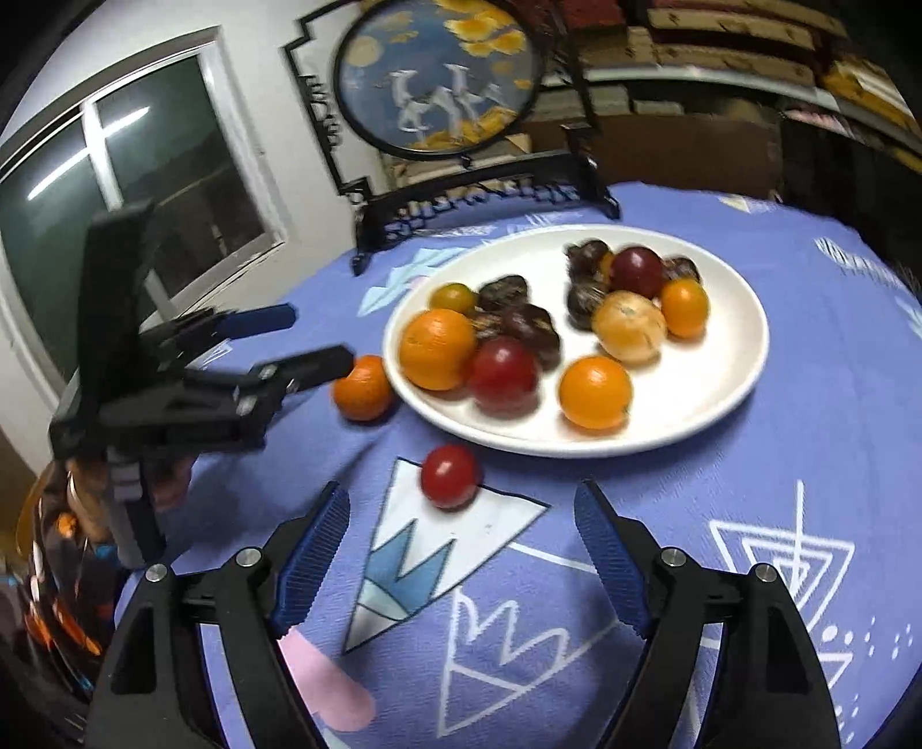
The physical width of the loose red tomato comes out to 2.9 centimetres.
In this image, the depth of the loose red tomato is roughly 15.4 centimetres.
